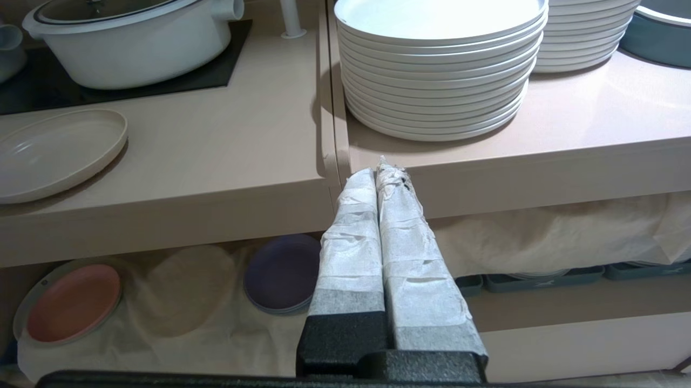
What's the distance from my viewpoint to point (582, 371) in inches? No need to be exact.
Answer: 36
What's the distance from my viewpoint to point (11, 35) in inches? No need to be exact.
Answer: 26
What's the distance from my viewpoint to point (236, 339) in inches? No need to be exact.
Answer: 29
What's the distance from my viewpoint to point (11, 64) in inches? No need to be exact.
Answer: 27
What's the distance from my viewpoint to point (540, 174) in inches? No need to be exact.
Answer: 16
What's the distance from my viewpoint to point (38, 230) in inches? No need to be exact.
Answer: 16
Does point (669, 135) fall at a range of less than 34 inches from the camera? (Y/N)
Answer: Y
